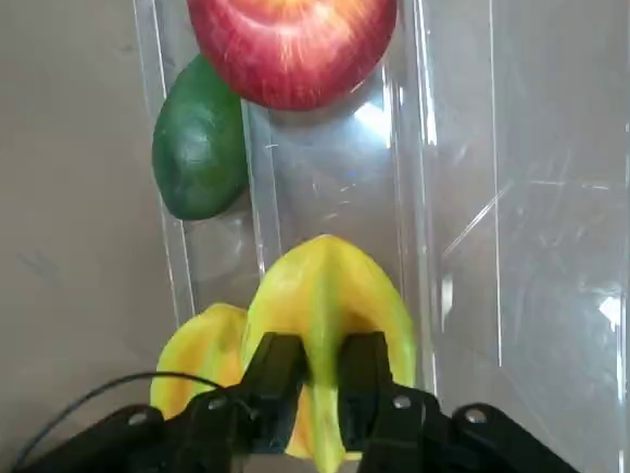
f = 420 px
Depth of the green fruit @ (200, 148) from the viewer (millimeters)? 222
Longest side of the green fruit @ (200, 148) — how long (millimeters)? 86
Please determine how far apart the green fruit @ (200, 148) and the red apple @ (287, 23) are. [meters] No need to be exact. 0.11
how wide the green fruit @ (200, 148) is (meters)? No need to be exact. 0.05
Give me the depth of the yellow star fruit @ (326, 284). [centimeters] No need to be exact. 15
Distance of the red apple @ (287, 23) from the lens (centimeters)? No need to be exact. 14
